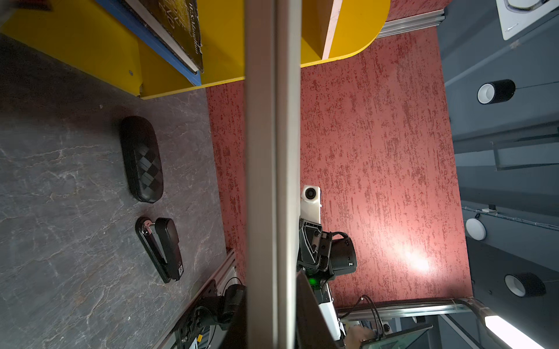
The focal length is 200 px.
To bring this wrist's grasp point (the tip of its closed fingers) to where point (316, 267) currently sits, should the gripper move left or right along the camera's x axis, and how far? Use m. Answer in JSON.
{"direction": "right", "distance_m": 0.065}

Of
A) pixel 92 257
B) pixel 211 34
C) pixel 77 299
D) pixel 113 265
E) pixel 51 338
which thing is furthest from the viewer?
pixel 211 34

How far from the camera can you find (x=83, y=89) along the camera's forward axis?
0.315 m

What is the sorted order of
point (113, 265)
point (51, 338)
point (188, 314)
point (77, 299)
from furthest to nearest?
point (188, 314) → point (113, 265) → point (77, 299) → point (51, 338)

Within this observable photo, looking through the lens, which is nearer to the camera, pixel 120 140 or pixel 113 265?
pixel 113 265

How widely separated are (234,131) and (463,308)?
1.103m

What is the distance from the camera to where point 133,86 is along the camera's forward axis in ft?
1.326

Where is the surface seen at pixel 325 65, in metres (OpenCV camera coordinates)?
(0.197, -0.416, 0.808)

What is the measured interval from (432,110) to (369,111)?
23.8cm

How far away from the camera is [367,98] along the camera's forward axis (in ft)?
2.605

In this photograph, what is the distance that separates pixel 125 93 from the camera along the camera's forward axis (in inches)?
15.62

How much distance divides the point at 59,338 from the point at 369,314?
0.896 meters

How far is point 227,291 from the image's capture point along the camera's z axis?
52.0cm

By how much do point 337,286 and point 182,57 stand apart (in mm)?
895

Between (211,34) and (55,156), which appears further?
(211,34)

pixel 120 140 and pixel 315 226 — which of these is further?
pixel 120 140

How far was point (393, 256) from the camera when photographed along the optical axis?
0.795 meters

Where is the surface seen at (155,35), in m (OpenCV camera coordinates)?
(-0.175, -0.185, 0.280)

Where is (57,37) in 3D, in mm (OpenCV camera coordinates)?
(-317, -183, 282)

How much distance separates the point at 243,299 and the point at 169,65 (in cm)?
49.1

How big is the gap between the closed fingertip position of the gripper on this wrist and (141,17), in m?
0.331

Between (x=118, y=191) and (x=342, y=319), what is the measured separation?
34.20 inches

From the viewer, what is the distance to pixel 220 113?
856mm

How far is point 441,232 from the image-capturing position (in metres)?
0.775

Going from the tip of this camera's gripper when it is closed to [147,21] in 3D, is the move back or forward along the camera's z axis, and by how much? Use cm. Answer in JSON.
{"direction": "forward", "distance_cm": 16.0}

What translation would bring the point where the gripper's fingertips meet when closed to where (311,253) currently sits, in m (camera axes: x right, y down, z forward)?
(0.057, 0.074, 0.231)

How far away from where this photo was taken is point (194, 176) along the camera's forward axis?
2.035ft
